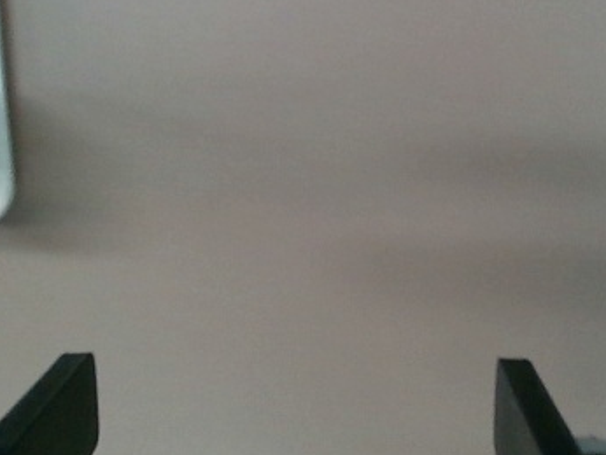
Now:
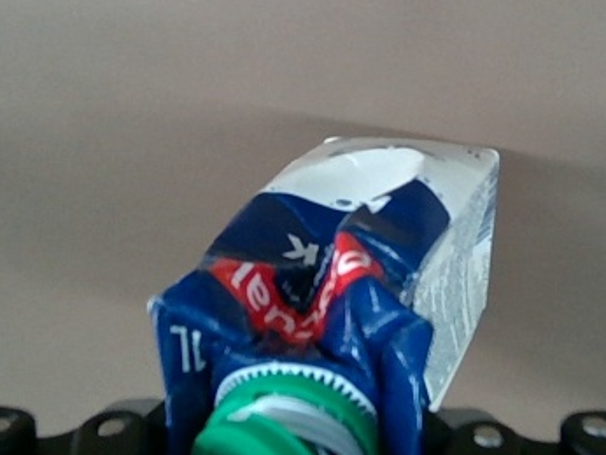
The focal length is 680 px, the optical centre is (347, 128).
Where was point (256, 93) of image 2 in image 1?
[523, 8]
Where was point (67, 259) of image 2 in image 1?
[366, 159]
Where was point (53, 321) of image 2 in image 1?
[352, 212]
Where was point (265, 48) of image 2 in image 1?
out of view
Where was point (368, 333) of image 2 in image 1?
moved
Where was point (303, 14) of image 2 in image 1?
out of view
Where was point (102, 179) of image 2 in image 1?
[397, 89]
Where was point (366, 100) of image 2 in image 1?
out of view
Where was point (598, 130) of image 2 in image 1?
out of view
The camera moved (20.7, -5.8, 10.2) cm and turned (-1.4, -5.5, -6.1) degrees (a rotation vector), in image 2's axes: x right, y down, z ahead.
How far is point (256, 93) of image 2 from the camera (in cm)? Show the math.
Same point in image 1: (523, 8)
Lens distortion: small
With the camera's turn undone = (523, 8) rotated by (1.4, 5.5, 6.1) degrees = (609, 10)
Shift in x = 609 - 256 = 353 px
Pixels from centre = 609 - 347 = 262 px
Depth = (focal length × move right - pixels from centre × move ahead) / shift = (680 × 20.7 - 262 × 10.2) / 353 = (14076 - 2672.4) / 353 = 11403.6 / 353 = 32.3 cm
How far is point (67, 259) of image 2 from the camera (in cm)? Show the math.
Same point in image 1: (366, 159)
Lens distortion: small
With the camera's turn undone = (366, 159) rotated by (1.4, 5.5, 6.1) degrees = (429, 148)
Shift in x = 429 - 67 = 362 px
Pixels from centre = 429 - 347 = 82 px
Depth = (focal length × move right - pixels from centre × move ahead) / shift = (680 × 20.7 - 82 × 10.2) / 362 = (14076 - 836.4) / 362 = 13239.6 / 362 = 36.6 cm
